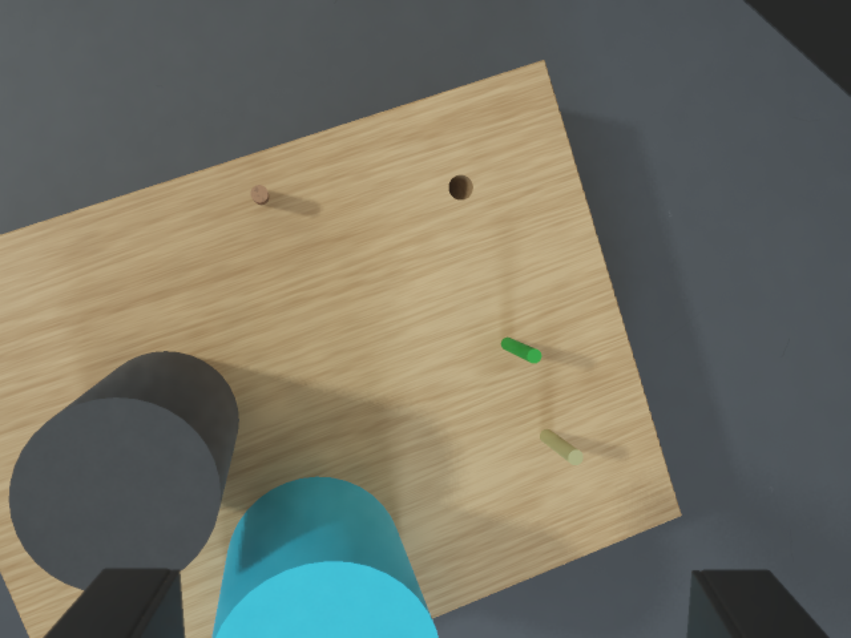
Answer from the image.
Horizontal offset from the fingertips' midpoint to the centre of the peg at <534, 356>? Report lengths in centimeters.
5cm
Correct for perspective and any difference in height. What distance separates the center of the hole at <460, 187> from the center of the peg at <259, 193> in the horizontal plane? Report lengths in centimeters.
6cm
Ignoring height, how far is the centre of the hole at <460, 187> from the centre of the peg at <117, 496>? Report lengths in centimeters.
11cm
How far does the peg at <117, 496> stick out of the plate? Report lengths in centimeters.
7cm
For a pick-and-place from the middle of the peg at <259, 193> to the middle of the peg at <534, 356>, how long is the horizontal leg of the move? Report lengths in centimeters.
8cm
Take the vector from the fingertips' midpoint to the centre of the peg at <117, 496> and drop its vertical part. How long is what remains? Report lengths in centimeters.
5cm
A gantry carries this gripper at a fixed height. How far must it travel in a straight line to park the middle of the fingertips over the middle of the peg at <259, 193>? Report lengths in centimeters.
7cm
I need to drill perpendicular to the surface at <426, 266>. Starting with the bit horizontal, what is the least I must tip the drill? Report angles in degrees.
90 degrees
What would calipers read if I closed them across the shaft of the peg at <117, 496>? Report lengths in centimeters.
4cm
